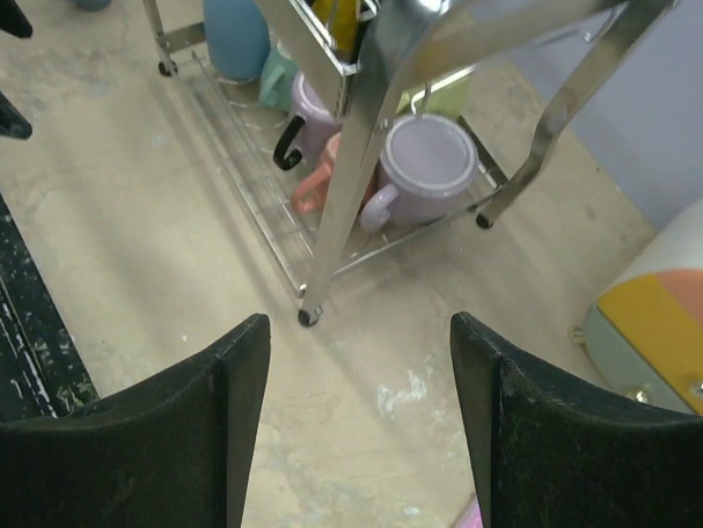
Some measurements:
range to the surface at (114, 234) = 52.1 centimetres.
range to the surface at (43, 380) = 45.9 centimetres.
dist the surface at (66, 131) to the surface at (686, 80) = 73.4 centimetres.
